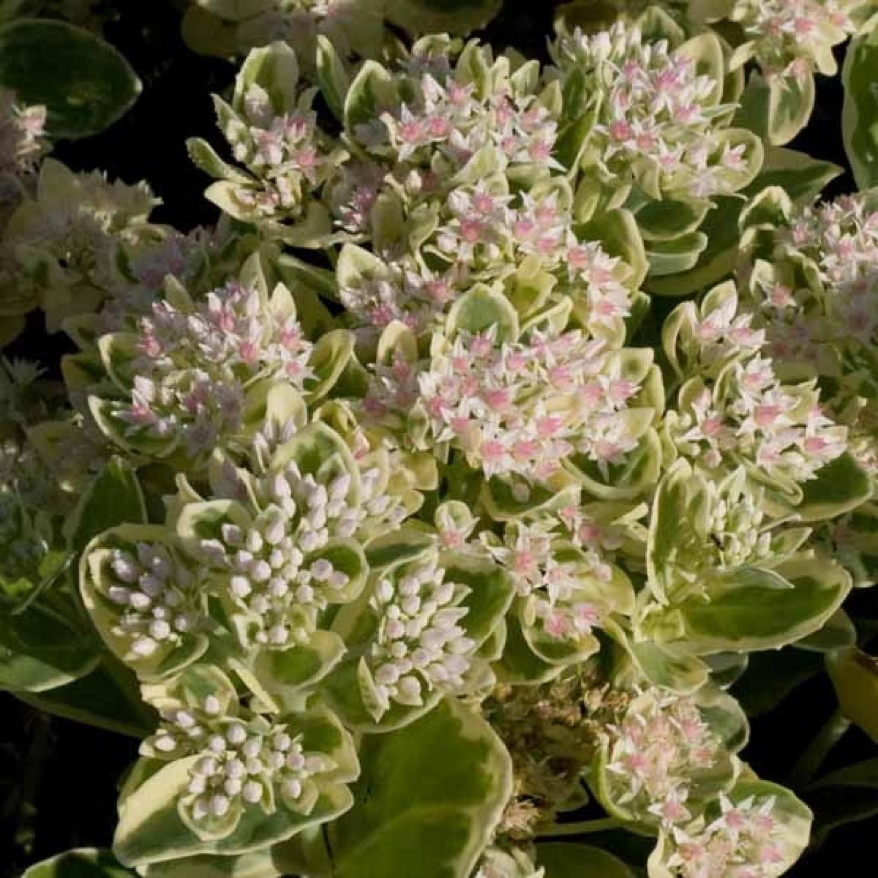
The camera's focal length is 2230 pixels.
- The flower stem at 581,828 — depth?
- ~0.443 m.
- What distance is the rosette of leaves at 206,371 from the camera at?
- ~0.412 m.
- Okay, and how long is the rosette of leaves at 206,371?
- ~0.052 m.
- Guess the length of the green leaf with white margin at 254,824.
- ~0.045 m.
